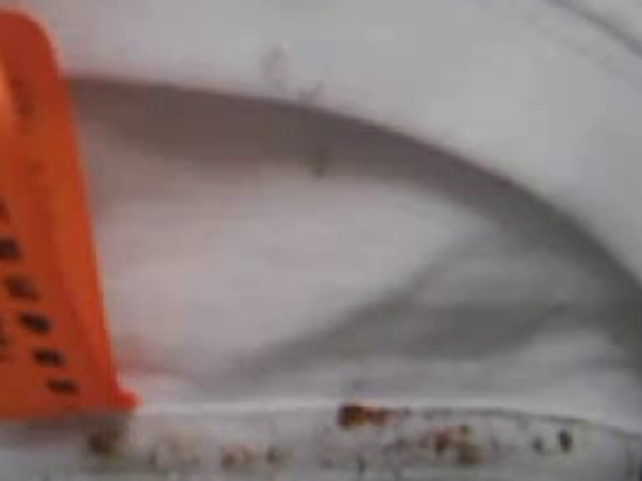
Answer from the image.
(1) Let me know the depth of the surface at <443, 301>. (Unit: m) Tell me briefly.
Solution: Looks like 0.130 m.
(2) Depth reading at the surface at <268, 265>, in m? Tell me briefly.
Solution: It's roughly 0.124 m from the lens.
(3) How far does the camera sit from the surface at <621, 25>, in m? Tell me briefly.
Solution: The surface at <621, 25> sits about 0.123 m away.
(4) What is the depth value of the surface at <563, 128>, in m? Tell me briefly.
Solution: I'd say 0.126 m.
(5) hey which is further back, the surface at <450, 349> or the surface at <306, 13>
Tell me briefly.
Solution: The surface at <450, 349>, I'd say.
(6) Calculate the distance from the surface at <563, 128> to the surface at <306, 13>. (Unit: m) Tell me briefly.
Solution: I get 0.031 m.
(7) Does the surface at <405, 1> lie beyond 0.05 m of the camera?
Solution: Yes
